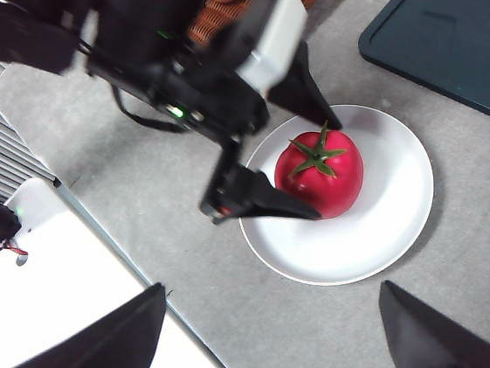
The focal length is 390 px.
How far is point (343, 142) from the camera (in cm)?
33.2
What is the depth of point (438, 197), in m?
0.350
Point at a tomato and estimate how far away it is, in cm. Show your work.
Location: (319, 176)
Edge pixels: (288, 146), (359, 192)
Apparent size = sqrt((359 - 288)**2 + (192 - 146)**2) = 85 px
Real size ~ 7.4 cm
Depth = focal length * real size / apparent size = 390 * 7.4 / 85 = 34.0 cm
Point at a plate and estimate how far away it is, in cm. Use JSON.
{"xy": [387, 228], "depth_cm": 35.1}
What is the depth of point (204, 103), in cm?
25.7
